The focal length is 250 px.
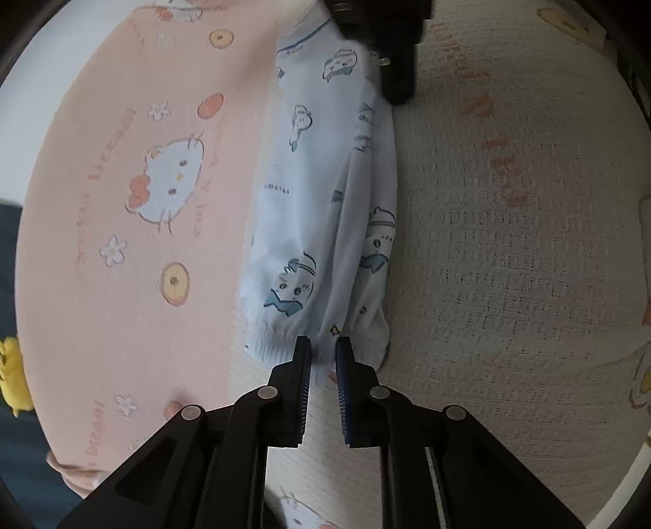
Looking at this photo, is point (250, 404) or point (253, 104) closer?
point (250, 404)

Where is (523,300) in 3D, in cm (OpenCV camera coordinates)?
(8.6, 1.1, 8.1)

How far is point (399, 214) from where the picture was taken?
0.128 metres

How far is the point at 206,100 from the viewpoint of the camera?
0.374m

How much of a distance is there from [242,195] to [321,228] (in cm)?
17.4

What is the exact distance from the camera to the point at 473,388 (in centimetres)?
9.2

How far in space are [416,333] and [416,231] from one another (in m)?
0.052

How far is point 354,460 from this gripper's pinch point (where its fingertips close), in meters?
0.091

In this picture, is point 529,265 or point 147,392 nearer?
point 529,265

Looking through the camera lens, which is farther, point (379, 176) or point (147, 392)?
point (147, 392)

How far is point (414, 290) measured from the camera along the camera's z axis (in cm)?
12.0

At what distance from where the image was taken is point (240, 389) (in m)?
0.236

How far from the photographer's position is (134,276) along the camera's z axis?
13.42 inches

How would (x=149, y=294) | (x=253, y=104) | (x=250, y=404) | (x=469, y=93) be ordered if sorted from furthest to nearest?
(x=149, y=294)
(x=253, y=104)
(x=469, y=93)
(x=250, y=404)

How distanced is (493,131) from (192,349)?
406 mm

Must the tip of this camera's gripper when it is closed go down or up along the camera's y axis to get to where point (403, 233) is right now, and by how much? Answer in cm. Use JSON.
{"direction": "up", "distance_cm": 5.7}

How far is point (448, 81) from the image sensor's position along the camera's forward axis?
101mm

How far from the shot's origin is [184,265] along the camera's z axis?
1.109 ft

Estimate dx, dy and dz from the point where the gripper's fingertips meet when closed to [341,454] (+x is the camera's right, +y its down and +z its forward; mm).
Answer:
(13, 89, 9)

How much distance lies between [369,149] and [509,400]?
0.143m

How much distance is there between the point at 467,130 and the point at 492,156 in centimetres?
2.0

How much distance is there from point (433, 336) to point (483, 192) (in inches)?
2.90

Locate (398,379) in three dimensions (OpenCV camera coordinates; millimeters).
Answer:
(40, 55, 121)

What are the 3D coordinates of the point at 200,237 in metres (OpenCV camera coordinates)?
(-0.176, -0.055, 0.326)

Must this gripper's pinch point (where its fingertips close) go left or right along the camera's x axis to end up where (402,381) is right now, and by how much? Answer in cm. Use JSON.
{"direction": "right", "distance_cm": 4.2}

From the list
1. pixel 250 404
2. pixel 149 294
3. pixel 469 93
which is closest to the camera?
pixel 250 404

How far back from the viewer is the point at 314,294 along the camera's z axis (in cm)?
12.5
